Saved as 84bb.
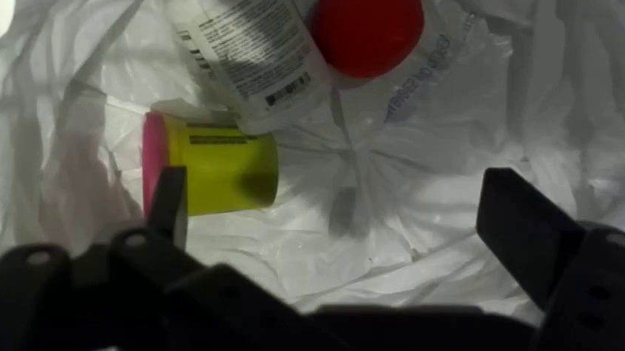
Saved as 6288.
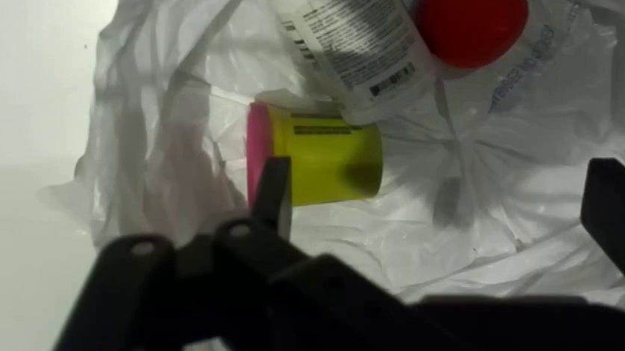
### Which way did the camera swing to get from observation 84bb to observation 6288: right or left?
left

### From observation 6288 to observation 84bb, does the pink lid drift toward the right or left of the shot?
left

